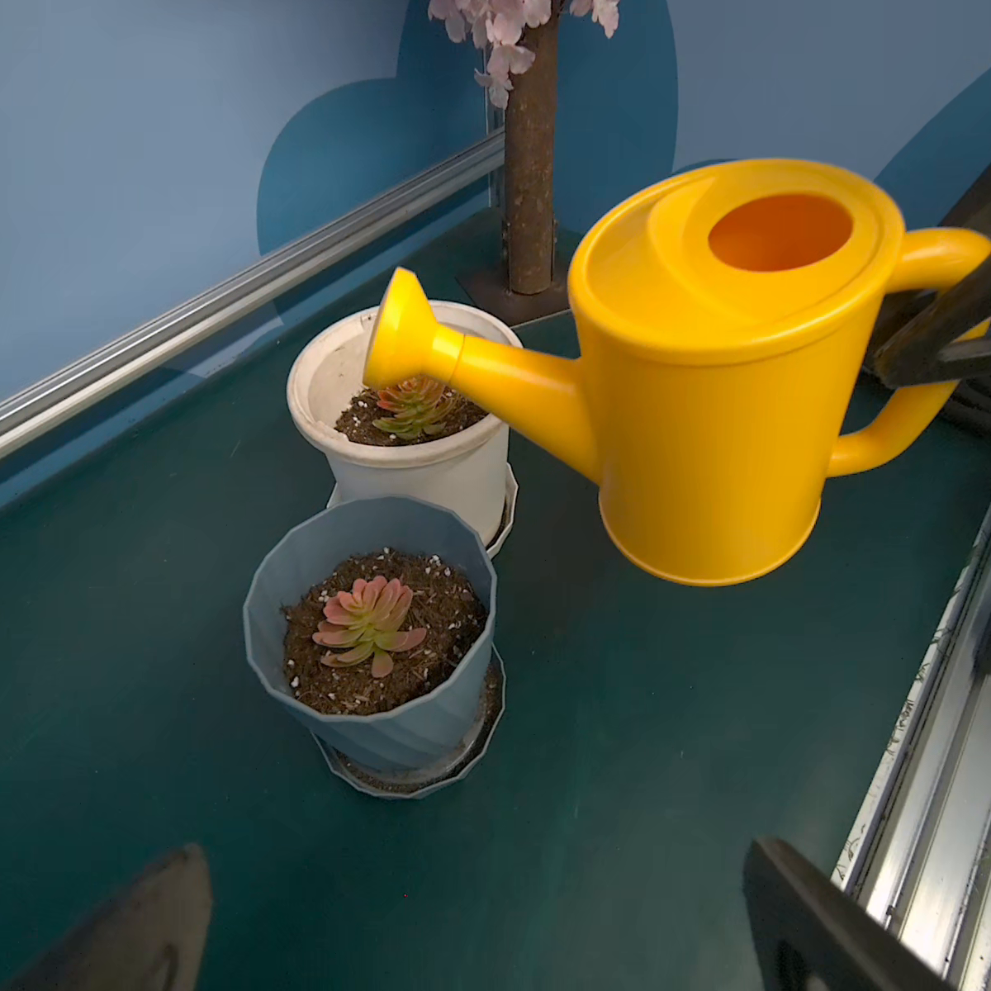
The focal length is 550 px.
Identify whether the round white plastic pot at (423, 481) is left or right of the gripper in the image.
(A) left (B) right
(A)

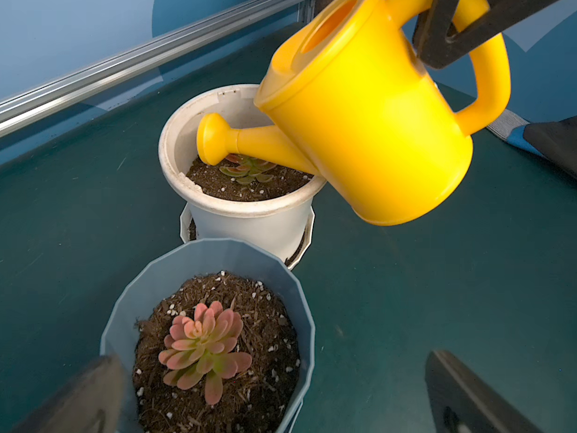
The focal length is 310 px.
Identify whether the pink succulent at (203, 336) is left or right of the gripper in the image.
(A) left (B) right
(A)

